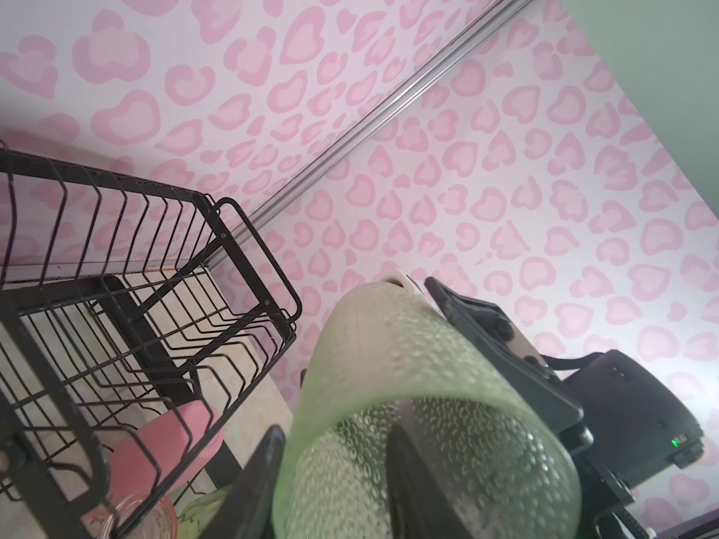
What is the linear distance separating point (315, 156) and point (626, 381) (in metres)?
0.625

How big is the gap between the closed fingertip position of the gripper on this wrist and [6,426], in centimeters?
12.9

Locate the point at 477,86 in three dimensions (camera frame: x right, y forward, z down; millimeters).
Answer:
(250, 674, -370)

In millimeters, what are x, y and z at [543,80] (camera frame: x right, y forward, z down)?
(378, 661, -366)

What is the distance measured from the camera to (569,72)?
2.153ft

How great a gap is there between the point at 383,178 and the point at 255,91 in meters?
0.363

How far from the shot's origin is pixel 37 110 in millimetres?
248

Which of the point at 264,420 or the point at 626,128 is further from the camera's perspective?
the point at 626,128

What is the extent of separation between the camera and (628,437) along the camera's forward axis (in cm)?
18.7

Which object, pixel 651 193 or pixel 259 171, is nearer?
pixel 259 171

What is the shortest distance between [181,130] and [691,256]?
0.940m

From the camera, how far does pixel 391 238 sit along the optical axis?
28.27 inches

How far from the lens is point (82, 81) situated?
0.254 meters

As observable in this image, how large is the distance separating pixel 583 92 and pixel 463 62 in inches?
9.70

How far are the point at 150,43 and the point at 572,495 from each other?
0.412m

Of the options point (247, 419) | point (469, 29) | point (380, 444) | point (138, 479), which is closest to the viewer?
point (380, 444)

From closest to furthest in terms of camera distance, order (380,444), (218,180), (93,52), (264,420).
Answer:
1. (380,444)
2. (93,52)
3. (218,180)
4. (264,420)

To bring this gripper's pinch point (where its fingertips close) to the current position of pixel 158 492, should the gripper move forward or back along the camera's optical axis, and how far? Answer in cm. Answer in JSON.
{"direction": "forward", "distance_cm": 4.5}

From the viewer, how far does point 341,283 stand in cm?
73.8

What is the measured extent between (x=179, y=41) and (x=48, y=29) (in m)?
0.104

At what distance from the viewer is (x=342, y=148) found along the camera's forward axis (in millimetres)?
688

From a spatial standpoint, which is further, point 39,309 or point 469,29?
point 469,29

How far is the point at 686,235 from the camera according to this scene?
2.156 feet

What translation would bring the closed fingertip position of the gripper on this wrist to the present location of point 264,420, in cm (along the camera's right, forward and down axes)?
(-18.9, 50.7, 23.8)

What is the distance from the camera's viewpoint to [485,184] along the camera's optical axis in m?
0.688

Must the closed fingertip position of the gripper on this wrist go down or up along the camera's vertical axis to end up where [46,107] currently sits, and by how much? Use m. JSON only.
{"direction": "up", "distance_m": 0.190}

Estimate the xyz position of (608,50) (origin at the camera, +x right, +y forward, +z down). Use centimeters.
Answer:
(48.7, 64.2, -40.5)
